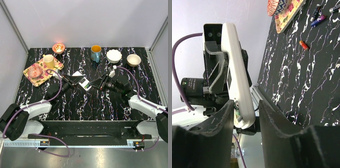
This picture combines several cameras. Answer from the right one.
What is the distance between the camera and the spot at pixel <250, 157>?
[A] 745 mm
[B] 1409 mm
[A] 745 mm
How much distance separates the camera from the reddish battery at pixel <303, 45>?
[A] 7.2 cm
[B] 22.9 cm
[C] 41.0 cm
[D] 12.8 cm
[C] 41.0 cm
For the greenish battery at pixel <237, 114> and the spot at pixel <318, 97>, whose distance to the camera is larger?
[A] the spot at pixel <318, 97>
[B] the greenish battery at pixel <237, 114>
[A] the spot at pixel <318, 97>
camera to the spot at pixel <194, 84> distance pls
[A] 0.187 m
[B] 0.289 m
[B] 0.289 m
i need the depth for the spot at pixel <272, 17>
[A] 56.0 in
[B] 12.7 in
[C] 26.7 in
[C] 26.7 in
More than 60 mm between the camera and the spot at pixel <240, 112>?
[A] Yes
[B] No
[A] Yes
